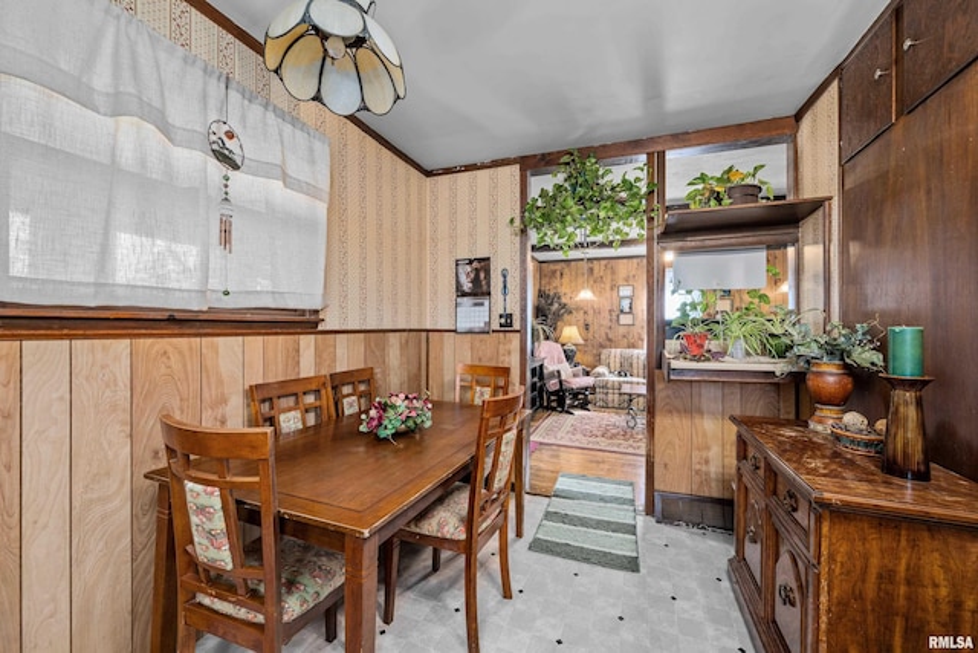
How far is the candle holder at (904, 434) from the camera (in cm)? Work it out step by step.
Opposite edges: (907, 377), (906, 479)
Physical size: about 30.4 cm
Size in the image = sqrt((907 - 906)^2 + (479 - 377)^2) = 102 px
Focal length: about 400 px
Depth = focal length * physical size / size in the image = 400 * 30.4 / 102 = 119.2 cm
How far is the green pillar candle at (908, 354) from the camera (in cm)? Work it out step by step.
Opposite edges: (905, 325), (905, 377)
Physical size: about 16.2 cm
Size in the image = 377 - 325 = 52 px
Depth = focal length * physical size / size in the image = 400 * 16.2 / 52 = 124.6 cm
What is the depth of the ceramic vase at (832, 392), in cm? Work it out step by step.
Opposite edges: (827, 361), (827, 433)
Physical size: about 30.4 cm
Size in the image = 433 - 361 = 72 px
Depth = focal length * physical size / size in the image = 400 * 30.4 / 72 = 168.9 cm
